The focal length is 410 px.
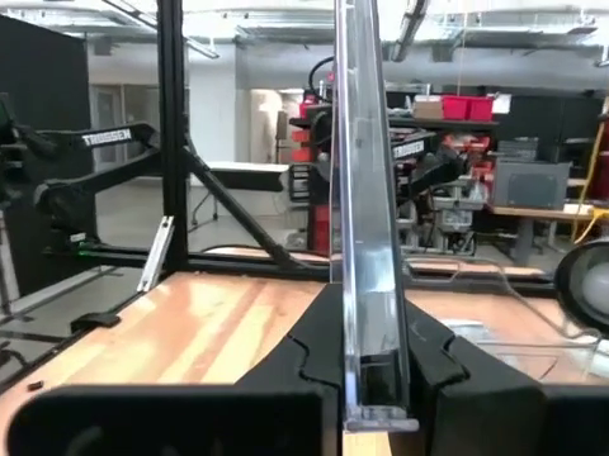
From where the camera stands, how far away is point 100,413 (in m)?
0.036

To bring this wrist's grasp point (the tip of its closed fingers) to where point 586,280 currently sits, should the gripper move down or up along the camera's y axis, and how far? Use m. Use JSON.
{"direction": "down", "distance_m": 0.041}

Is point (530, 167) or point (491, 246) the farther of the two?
point (491, 246)

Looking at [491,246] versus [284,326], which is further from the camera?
[491,246]

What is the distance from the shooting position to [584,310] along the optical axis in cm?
45.6

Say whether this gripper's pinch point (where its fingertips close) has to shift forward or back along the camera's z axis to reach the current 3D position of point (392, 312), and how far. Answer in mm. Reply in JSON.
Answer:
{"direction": "back", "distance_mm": 36}

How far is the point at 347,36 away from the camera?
0.340 ft

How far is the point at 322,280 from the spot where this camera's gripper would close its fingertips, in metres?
0.651

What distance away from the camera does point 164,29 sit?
71.2cm

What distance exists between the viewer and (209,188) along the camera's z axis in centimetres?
77.2

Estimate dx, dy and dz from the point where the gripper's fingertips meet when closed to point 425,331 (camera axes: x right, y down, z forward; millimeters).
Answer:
(9, 0, -33)

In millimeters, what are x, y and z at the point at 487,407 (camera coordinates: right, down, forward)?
(20, 20, 44)

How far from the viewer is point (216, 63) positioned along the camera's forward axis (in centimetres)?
457.7

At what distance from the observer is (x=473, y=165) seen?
2.125 m

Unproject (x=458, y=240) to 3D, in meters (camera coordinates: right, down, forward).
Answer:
(0.861, 0.068, 2.266)

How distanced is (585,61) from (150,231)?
14.979 ft

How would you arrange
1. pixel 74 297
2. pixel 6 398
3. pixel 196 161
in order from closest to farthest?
pixel 6 398 → pixel 196 161 → pixel 74 297

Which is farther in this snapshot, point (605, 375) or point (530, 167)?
point (530, 167)

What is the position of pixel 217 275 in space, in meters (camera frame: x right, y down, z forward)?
(-0.162, 0.089, 0.774)

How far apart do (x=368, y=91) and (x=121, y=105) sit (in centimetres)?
481.3

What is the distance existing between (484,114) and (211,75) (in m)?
3.398

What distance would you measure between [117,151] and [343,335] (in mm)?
964

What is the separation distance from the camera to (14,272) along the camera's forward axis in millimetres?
2732

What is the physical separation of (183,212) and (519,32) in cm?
434.4

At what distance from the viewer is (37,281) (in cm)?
291.6

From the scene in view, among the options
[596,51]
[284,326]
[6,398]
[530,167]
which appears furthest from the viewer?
[596,51]

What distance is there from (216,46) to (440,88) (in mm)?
2466
